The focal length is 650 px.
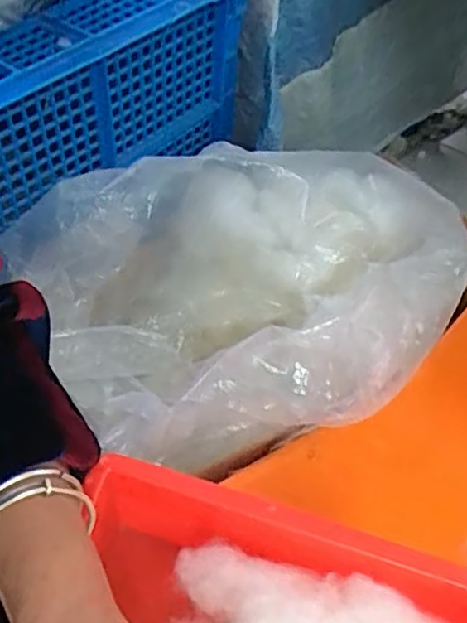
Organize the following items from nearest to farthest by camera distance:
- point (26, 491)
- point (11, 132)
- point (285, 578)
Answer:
1. point (26, 491)
2. point (285, 578)
3. point (11, 132)

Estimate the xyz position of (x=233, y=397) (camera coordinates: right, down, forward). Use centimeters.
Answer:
(-0.2, 7.4, 56.9)

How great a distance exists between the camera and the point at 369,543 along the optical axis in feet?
1.226

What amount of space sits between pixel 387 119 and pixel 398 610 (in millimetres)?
1083

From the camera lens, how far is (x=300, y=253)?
714 millimetres

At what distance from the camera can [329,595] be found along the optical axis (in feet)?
1.186

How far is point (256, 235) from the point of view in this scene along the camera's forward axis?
70.4 cm

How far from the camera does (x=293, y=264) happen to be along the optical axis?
0.714 metres

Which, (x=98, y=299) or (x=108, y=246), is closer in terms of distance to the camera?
(x=108, y=246)

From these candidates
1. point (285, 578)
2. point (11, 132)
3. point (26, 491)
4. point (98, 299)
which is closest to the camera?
point (26, 491)

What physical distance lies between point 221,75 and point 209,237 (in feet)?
0.699

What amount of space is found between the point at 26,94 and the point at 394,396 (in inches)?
16.96

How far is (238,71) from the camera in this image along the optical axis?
2.624 feet

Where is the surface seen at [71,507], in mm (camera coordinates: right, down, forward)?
(-78, 94, 309)

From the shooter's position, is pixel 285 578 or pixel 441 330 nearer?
pixel 285 578

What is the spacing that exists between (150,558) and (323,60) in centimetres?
66.2

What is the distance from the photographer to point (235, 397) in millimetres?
571

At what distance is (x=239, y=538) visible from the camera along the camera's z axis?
1.290 ft

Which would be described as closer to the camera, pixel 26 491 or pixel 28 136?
pixel 26 491

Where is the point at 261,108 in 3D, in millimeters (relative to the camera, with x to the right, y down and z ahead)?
(33, -253, 819)

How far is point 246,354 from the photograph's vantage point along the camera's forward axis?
610 mm

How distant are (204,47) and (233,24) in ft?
0.147

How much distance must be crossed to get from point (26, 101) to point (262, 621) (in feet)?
1.514
